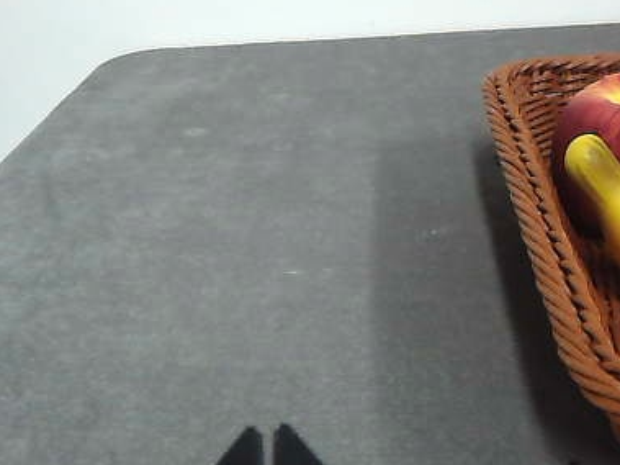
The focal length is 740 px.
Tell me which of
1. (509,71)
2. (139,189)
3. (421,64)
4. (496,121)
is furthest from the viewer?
(421,64)

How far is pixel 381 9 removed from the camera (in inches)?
27.52

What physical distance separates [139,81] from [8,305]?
35.8 cm

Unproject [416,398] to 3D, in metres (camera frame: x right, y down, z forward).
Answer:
(0.042, 0.066, 0.294)

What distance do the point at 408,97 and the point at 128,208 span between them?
0.24 m

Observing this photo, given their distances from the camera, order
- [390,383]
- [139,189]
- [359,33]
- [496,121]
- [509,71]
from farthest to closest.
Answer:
[359,33] > [139,189] > [509,71] > [496,121] > [390,383]

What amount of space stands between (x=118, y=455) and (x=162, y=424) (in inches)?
0.84

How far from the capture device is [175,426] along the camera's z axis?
28.8 cm

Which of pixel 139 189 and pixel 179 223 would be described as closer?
pixel 179 223

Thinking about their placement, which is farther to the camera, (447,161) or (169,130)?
(169,130)

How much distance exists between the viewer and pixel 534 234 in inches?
10.94

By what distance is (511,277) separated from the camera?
36.1 cm

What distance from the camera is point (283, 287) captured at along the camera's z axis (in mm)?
367

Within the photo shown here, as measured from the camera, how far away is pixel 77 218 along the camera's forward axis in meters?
0.44

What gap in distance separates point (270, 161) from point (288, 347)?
0.646ft

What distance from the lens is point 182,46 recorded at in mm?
735

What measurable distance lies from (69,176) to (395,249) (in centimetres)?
23.7

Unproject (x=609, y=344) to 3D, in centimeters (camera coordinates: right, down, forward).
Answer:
(8.6, 3.3, 21.9)

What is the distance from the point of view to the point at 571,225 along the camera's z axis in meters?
0.35

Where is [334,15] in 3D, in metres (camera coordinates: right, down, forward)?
(0.022, -0.201, 0.703)

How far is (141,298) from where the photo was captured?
1.197 feet

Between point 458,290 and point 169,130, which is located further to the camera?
point 169,130

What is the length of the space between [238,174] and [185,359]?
0.606 feet
